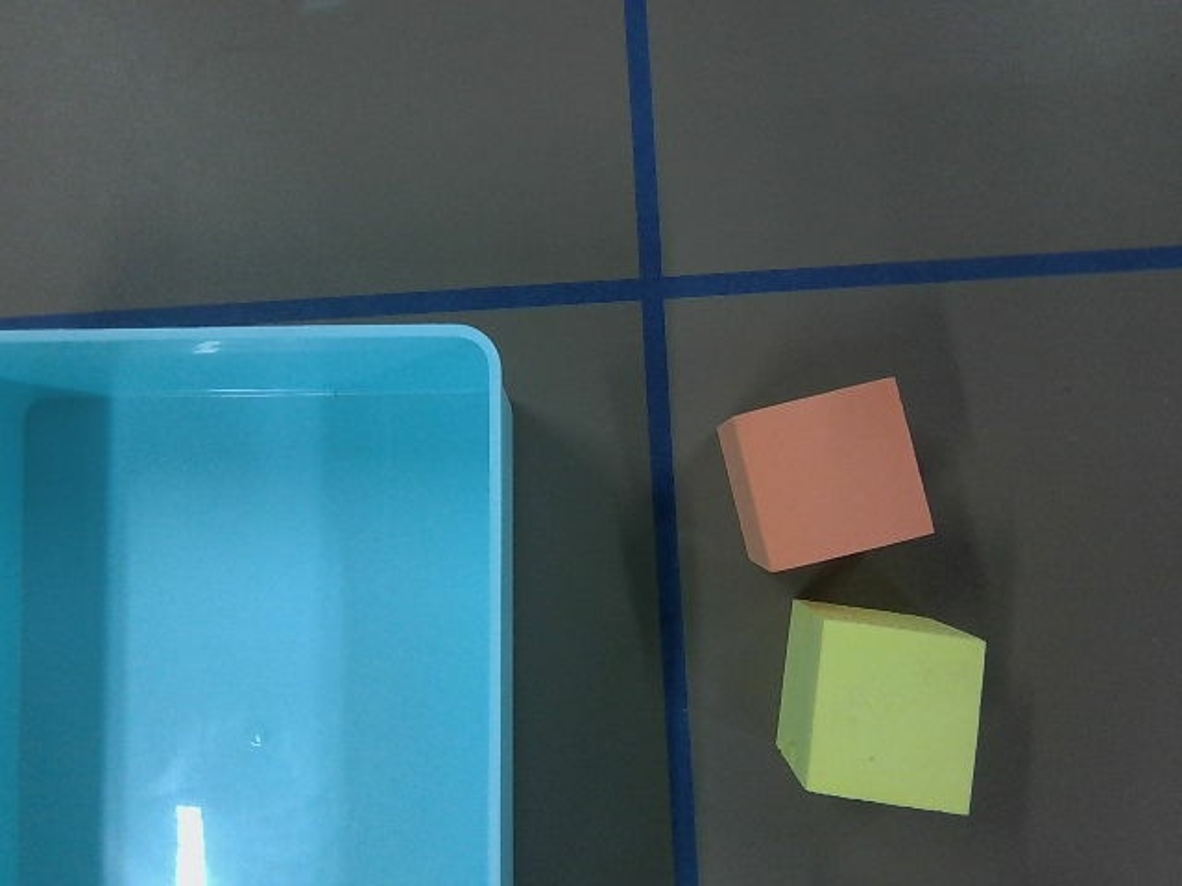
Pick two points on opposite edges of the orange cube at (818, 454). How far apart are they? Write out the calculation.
Actual size ≈ 6.0 cm
Opposite edges: (805, 400), (844, 554)
Size in pixels = √((844 − 805)² + (554 − 400)²) = 159 px
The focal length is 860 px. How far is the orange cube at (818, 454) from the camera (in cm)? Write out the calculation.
Distance = focal length × actual size ÷ size in pixels = 860 × 6.0 ÷ 159 = 32.5 cm
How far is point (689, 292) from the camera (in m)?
0.387
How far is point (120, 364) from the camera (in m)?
0.332
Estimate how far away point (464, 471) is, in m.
0.384
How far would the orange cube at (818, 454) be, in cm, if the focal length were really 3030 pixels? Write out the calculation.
Distance = focal length × actual size ÷ size in pixels = 3030 × 6.0 ÷ 159 = 114.3 cm
